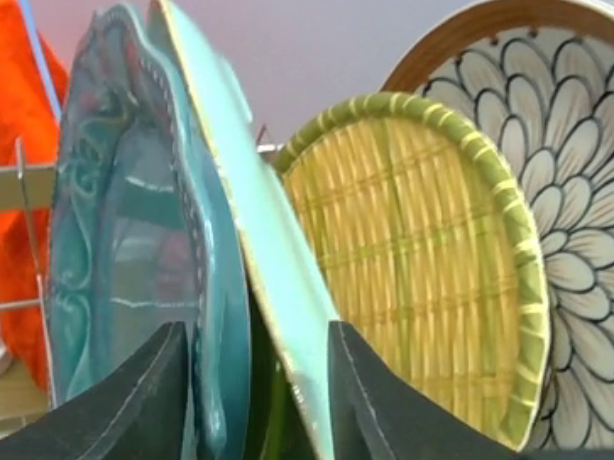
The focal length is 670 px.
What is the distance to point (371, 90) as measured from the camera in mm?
675

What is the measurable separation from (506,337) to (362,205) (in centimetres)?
9.0

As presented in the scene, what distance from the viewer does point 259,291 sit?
173mm

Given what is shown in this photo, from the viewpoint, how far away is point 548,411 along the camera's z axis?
0.260m

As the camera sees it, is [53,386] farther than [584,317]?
Yes

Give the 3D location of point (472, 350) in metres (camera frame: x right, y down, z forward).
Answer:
(0.056, 0.041, 0.224)

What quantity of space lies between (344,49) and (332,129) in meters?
0.372

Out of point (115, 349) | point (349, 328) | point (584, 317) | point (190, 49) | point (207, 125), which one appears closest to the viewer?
point (349, 328)

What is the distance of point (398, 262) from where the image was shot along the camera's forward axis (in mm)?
260

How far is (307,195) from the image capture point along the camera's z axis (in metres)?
0.303

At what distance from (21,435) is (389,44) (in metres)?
0.603

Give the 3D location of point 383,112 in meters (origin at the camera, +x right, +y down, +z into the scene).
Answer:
(0.029, -0.046, 0.261)

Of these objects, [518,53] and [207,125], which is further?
[518,53]

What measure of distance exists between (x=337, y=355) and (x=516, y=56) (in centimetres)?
18.6

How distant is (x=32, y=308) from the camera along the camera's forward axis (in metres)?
0.466

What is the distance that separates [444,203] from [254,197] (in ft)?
0.248

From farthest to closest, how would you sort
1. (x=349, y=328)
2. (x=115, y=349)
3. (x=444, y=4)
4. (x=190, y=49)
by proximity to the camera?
(x=444, y=4), (x=115, y=349), (x=190, y=49), (x=349, y=328)

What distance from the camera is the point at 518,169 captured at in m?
0.278

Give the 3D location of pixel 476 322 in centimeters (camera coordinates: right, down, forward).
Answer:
(5.7, 3.1, 22.4)

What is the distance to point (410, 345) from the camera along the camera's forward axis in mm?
251

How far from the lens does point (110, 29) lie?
220 millimetres

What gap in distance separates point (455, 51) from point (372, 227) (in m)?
0.084

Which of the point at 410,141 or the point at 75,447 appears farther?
the point at 410,141
